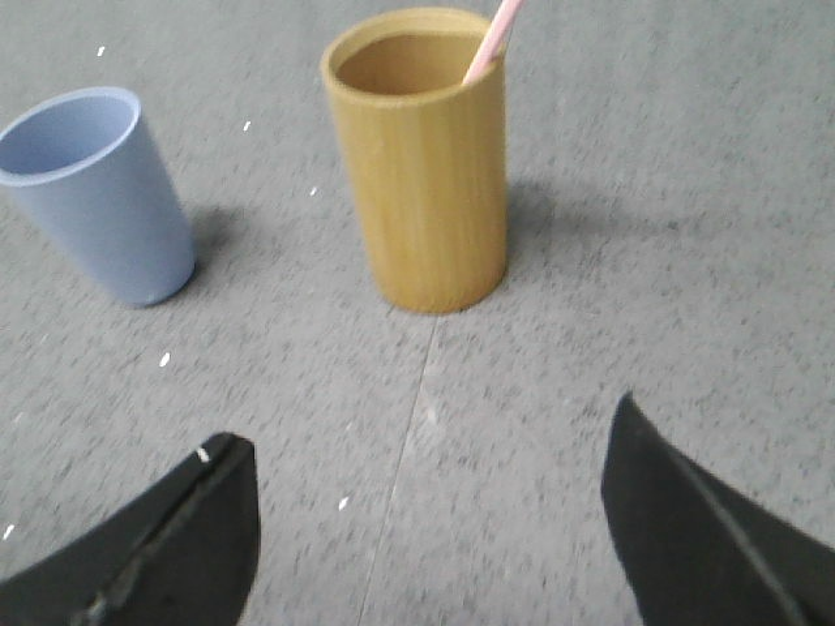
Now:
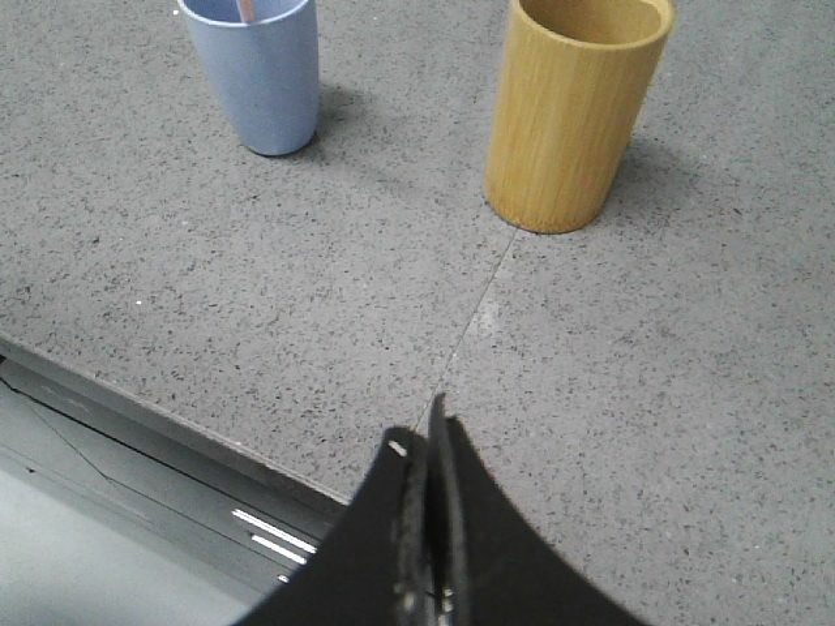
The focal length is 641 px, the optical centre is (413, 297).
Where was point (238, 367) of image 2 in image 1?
hidden
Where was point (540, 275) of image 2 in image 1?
[475, 360]
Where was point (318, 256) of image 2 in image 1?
[216, 409]
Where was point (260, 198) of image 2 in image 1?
[142, 358]
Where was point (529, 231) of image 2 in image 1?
[446, 313]
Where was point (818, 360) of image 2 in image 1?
[817, 375]
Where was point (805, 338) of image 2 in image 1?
[792, 351]
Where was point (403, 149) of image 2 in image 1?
[296, 257]
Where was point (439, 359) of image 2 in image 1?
[376, 501]
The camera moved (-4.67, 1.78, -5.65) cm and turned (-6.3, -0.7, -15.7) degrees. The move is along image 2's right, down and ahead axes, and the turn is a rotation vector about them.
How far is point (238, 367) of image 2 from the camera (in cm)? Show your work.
In image 1: hidden, so can't triangulate
Depth by eye ≈ 34.8 cm
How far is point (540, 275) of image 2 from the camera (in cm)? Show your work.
In image 1: (475, 360)
Lens distortion: small
Without the rotation = (475, 360) rotated by (6.3, 0.7, 15.7) degrees = (473, 306)
Disparity in x = 473 - 540 = -67 px
Pixels from centre = 473 - 413 = 60 px
Depth = (focal length × move right - pixels from centre × move ahead) / disparity = (641 × (-4.67) - 60 × (-5.65)) / (-67) = (-2993.47 - (-339)) / (-67) = -2654.47 / (-67) = 39.6 cm
